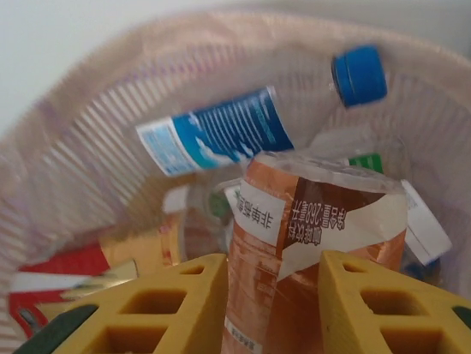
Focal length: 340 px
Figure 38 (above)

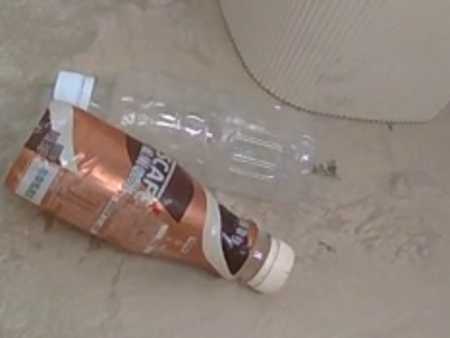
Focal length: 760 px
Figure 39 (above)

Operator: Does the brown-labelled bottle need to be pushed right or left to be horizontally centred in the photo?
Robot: right
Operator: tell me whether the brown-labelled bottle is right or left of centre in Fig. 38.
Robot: right
